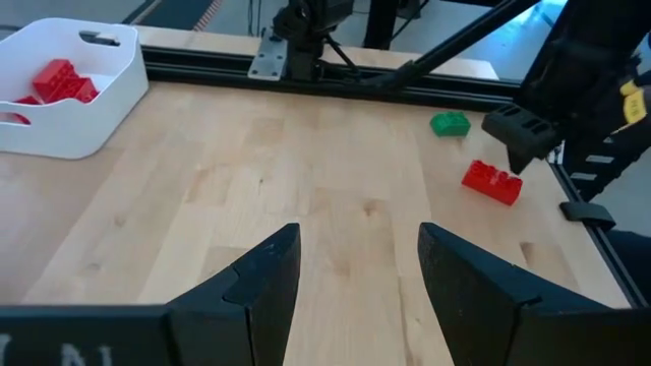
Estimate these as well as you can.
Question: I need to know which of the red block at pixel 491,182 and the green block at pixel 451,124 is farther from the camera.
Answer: The green block

